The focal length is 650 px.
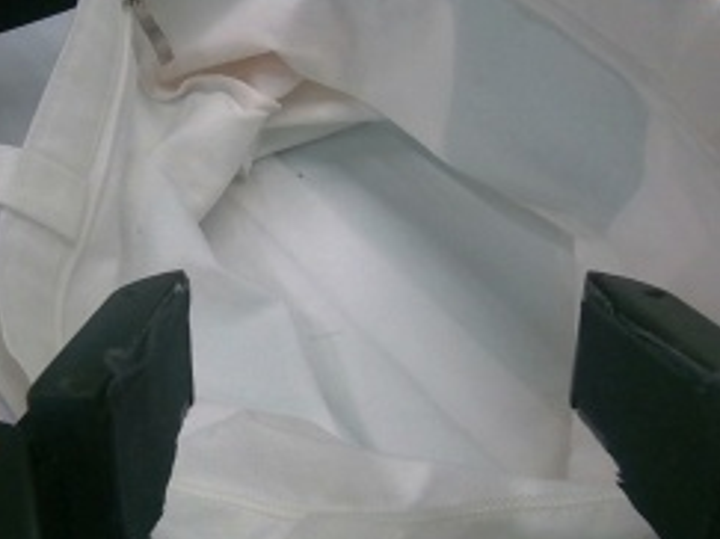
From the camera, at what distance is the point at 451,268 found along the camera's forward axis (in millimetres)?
303

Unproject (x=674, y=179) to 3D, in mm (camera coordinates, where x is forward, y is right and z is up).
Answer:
(200, 95, 27)

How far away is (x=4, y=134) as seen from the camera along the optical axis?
0.392 meters

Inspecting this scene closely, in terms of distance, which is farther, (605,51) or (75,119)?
(75,119)

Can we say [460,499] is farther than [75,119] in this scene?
No

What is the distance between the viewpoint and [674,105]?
0.181 m

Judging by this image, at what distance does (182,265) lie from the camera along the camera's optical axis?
255 mm

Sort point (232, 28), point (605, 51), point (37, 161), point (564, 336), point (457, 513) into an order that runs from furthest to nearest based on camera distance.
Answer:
point (232, 28) → point (564, 336) → point (37, 161) → point (605, 51) → point (457, 513)

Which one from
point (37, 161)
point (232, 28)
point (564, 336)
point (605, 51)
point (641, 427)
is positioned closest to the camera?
point (641, 427)

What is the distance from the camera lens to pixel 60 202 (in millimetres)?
228

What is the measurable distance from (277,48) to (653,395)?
264 millimetres

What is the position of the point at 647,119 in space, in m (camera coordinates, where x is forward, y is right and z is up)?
(0.198, 0.086, 0.045)

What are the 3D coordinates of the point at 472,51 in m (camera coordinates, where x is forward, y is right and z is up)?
(0.265, 0.045, 0.088)

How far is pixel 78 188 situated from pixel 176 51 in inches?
4.18

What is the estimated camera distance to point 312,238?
0.317 meters

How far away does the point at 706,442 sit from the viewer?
0.238 feet

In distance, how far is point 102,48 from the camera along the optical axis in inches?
10.12

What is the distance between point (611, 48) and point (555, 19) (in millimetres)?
26

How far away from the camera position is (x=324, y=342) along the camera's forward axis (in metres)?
0.275

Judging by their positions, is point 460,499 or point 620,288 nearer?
point 620,288

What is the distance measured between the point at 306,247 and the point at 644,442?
240mm

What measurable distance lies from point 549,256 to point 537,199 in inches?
2.24

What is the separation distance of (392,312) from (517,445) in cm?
7.8
